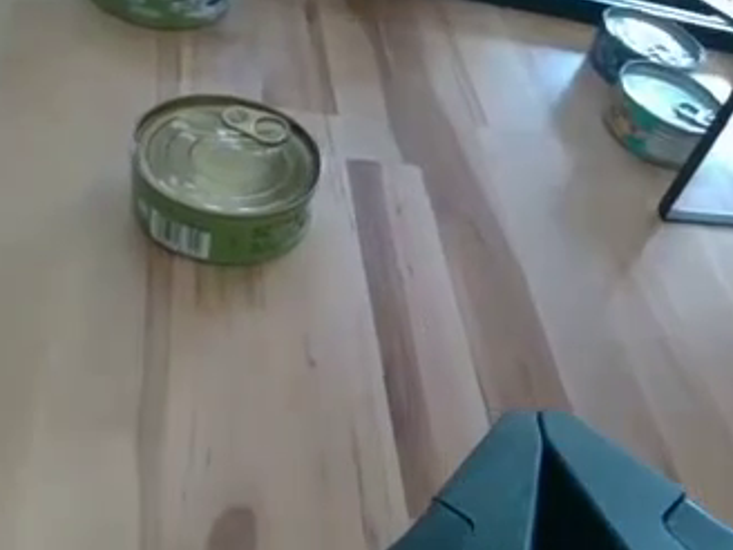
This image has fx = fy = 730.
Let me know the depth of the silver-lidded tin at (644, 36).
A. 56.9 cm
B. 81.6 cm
A
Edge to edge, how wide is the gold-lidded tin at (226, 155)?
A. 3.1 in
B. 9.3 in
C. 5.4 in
A
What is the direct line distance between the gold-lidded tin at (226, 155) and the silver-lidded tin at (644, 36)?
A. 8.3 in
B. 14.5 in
B
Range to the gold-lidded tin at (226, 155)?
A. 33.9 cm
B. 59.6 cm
A
